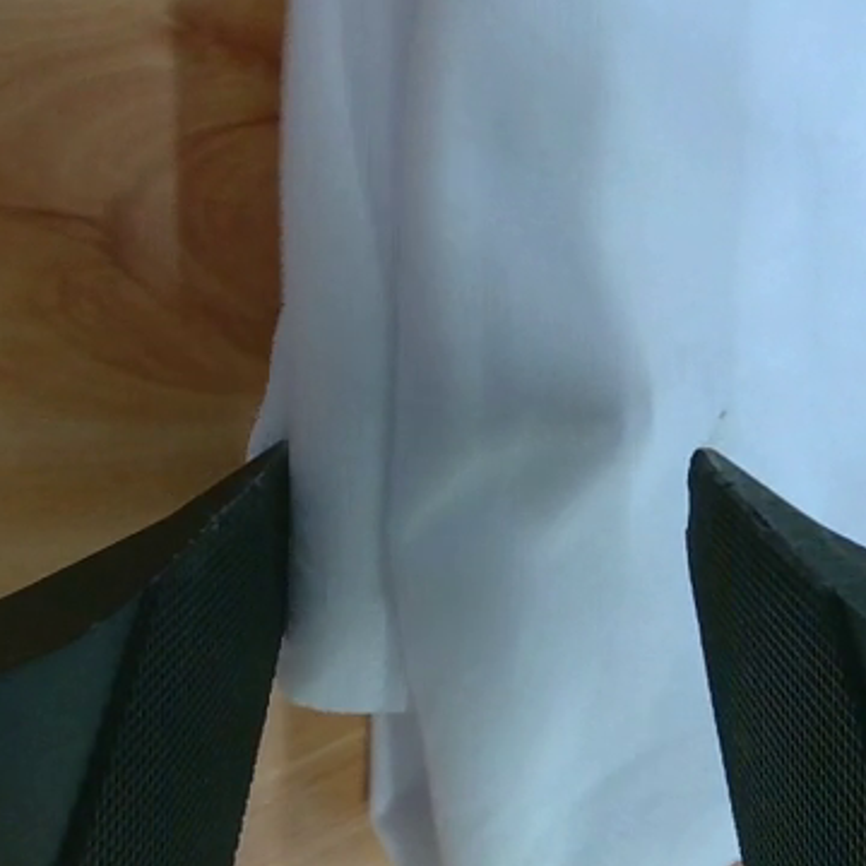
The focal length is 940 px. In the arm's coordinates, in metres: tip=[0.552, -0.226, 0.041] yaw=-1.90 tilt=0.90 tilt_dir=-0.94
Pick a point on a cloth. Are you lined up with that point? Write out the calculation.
Cloth: pixel (730, 123)
Spot straight below the gripper: (490, 477)
Error right in the image ≈ 0.049 m
Error up in the image ≈ 0.057 m
Image right, in the arm's axes = (cos(yaw), sin(yaw)) = (cos(-1.90), sin(-1.90)) = (-0.323, -0.946)
Image up, in the arm's axes = (-sin(yaw), cos(yaw)) = (0.946, -0.323)
Move = error right * image right + error up * image up = 0.049 * (-0.323, -0.946) + 0.057 * (0.946, -0.323) = (0.038, -0.065) m
Goal = tip + move = (0.552, -0.226) + (0.038, -0.065) = (0.590, -0.291) m
Length of the move = sqrt(0.038^2 + (-0.065)^2) = 0.075 m
Lined up (within 0.02 m)? 0.075 >= 0.02, so no
